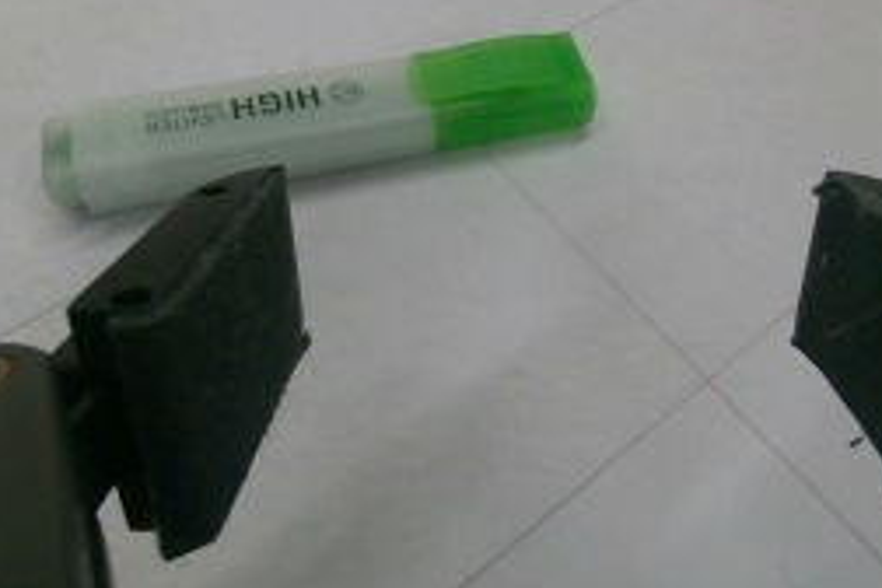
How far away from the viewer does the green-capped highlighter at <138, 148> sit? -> Somewhere near 15.6 centimeters.
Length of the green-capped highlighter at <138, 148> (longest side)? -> 11.8 centimeters, roughly.
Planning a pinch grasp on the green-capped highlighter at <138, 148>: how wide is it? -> Somewhere near 2.2 centimeters.
